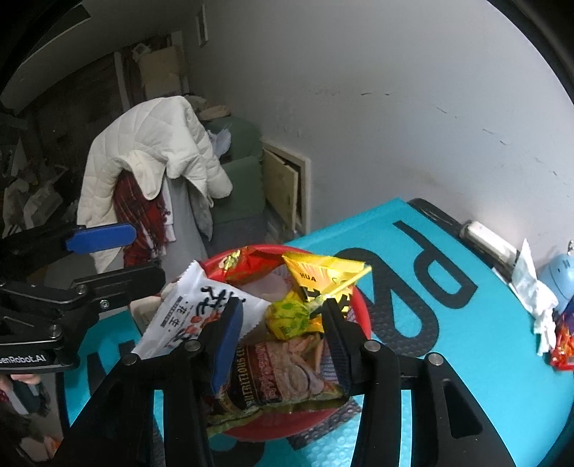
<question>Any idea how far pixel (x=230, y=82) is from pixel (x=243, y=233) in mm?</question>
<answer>Estimated: 956 millimeters.</answer>
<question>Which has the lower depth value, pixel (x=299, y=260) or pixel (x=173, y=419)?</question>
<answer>Pixel (x=173, y=419) is nearer the lens.</answer>
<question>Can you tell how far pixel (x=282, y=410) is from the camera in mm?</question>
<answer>The depth is 108 millimeters.</answer>
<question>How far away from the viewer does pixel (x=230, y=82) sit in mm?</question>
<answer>It's roughly 1065 millimeters from the lens.</answer>
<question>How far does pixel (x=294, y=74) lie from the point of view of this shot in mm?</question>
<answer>593 millimeters, roughly.</answer>
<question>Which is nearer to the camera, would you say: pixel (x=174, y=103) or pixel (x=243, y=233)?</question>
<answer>It looks like pixel (x=174, y=103) is nearer.</answer>
